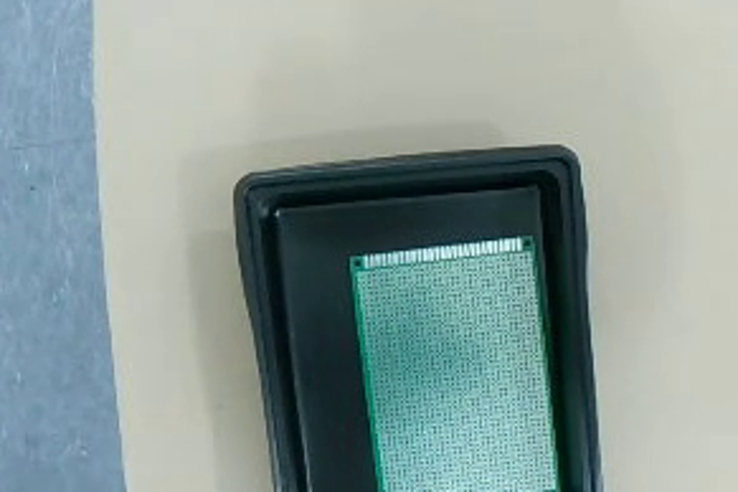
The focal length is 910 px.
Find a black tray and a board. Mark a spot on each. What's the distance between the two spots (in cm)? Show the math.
Black tray: at (270, 391), depth ≈ 35.9 cm
Board: at (460, 379), depth ≈ 39.4 cm
Offset in the image plane ≈ 7.7 cm
Depth offset = 39.4 − 35.9 = 3.5 cm
Total distance = √(offset in the image plane² + depth offset²) = √(7.7² + 3.5²) = 8.5 cm
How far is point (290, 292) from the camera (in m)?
0.385
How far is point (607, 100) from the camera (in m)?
0.394
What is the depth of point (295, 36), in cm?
38.1
